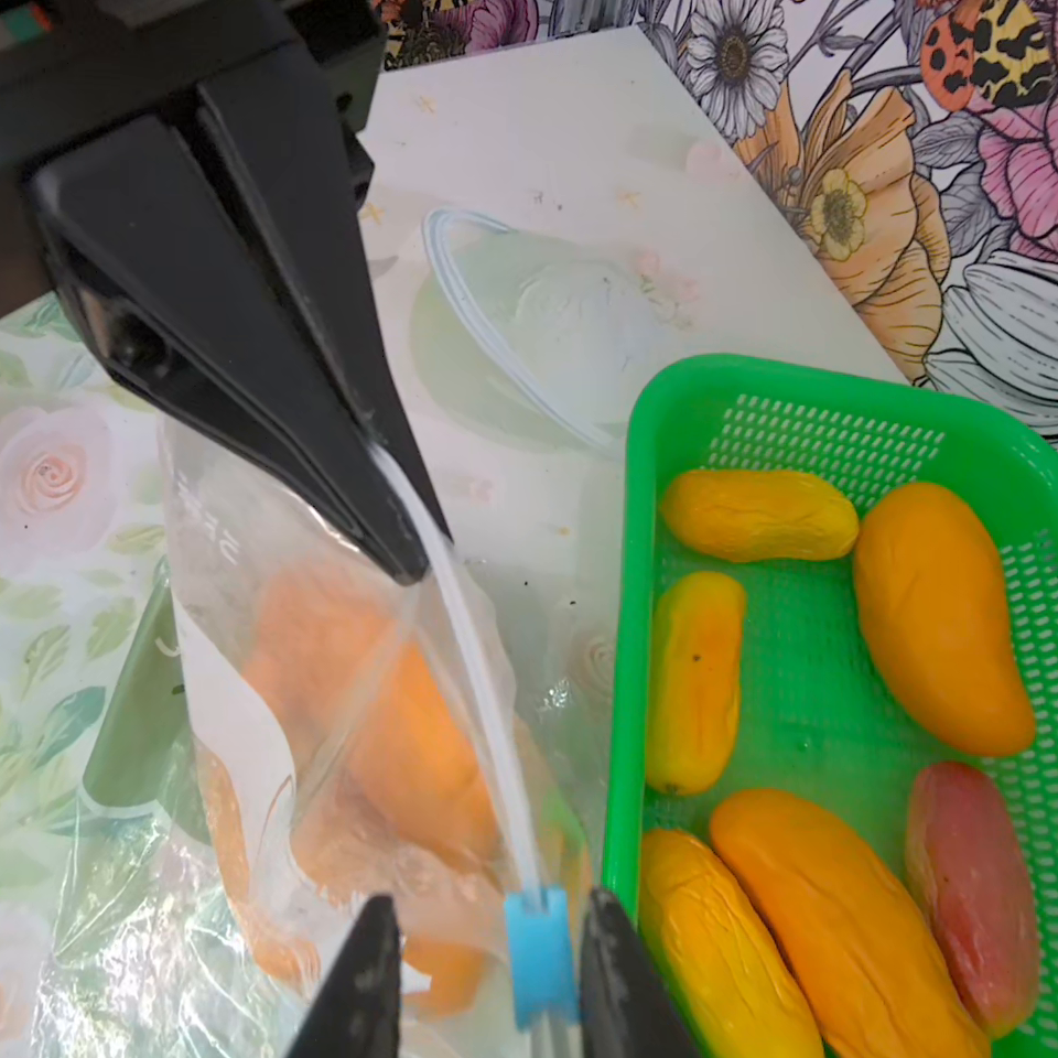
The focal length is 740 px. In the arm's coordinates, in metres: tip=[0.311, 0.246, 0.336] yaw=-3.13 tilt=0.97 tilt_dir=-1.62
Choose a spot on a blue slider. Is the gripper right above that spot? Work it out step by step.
Blue slider: at (537, 952)
Spot straight below the gripper: (491, 923)
Gap right in the picture ~ 0.006 m
Gap up in the picture ~ -0.003 m
Picture right, in the arm's axes = (cos(yaw), sin(yaw)) = (cos(-3.13), sin(-3.13)) = (-1.000, -0.012)
Picture up, in the arm's axes = (-sin(yaw), cos(yaw)) = (0.012, -1.000)
Move = gap right * picture right + gap up * picture up = 0.006 * (-1.000, -0.012) + (-0.003) * (0.012, -1.000) = (-0.006, 0.003) m
Goal = tip + move = (0.311, 0.246) + (-0.006, 0.003) = (0.305, 0.249) m
Length of the move = sqrt((-0.006)**2 + 0.003**2) = 0.007 m
Lined up (within 0.02 m)? 0.007 < 0.02, so yes
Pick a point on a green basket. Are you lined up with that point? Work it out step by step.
Green basket: at (818, 669)
Spot straight below the gripper: (491, 923)
Gap right in the picture ~ 0.234 m
Gap up in the picture ~ 0.134 m
Picture right, in the arm's axes = (cos(yaw), sin(yaw)) = (cos(-3.13), sin(-3.13)) = (-1.000, -0.012)
Picture up, in the arm's axes = (-sin(yaw), cos(yaw)) = (0.012, -1.000)
Move = gap right * picture right + gap up * picture up = 0.234 * (-1.000, -0.012) + 0.134 * (0.012, -1.000) = (-0.232, -0.137) m
Goal = tip + move = (0.311, 0.246) + (-0.232, -0.137) = (0.079, 0.109) m
Length of the move = sqrt((-0.232)**2 + (-0.137)**2) = 0.269 m
Lined up (within 0.02 m)? 0.269 >= 0.02, so no
